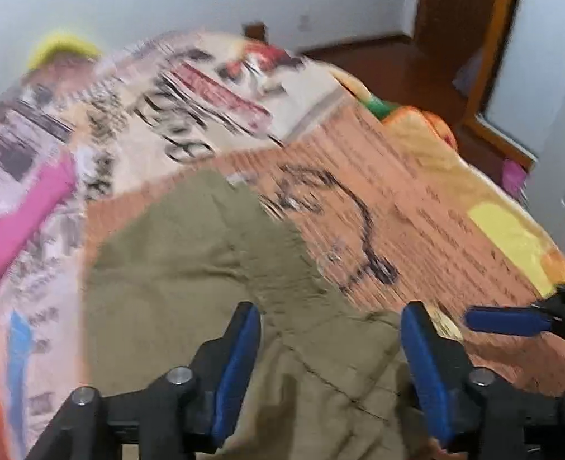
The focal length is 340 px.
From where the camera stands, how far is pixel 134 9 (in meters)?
1.19

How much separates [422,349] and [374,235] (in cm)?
24.9

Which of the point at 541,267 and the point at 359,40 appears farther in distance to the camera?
the point at 359,40

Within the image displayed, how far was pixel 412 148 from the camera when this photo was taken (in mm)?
432

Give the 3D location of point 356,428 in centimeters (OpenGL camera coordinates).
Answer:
(3.5, -10.2, -15.2)

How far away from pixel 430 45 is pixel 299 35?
3.105ft

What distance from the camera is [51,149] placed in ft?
1.74

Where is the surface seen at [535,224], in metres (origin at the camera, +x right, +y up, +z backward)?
(0.324, 0.006, -0.357)

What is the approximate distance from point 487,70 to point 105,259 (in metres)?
1.43

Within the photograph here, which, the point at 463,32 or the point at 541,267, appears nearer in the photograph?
the point at 541,267

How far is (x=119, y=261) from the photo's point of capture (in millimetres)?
284

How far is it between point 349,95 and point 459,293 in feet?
1.15

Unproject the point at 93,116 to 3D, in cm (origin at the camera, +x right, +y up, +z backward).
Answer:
(-36.4, 20.8, -55.5)

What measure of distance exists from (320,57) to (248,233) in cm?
195.4

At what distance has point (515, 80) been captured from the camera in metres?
1.04

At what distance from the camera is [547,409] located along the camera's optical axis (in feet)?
0.18

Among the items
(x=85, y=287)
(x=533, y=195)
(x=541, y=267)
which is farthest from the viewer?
(x=533, y=195)

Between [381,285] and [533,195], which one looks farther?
[533,195]

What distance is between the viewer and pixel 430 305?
0.26 metres

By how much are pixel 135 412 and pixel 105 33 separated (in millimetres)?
1625

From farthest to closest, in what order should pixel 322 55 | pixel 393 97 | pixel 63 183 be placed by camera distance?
pixel 322 55 → pixel 393 97 → pixel 63 183

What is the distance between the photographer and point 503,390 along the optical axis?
62 mm

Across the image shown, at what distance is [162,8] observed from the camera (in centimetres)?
126.2
